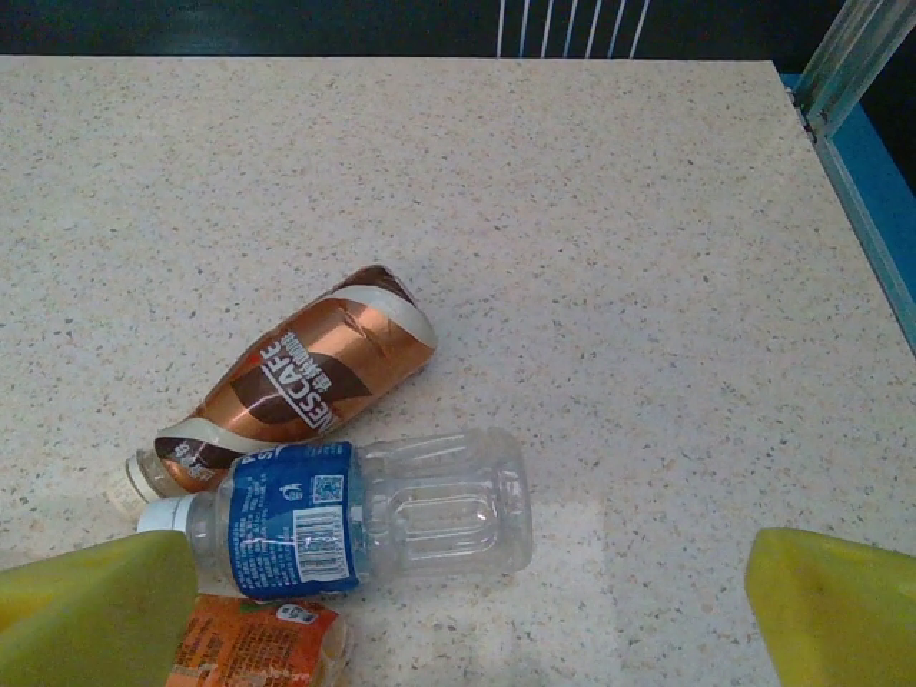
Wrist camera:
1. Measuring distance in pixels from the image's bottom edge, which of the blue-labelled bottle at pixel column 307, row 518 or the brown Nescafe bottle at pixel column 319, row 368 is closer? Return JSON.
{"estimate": "the blue-labelled bottle"}
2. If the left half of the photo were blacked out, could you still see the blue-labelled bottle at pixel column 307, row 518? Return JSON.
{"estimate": "no"}
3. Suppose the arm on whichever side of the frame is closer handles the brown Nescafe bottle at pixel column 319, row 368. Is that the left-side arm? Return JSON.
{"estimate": "yes"}
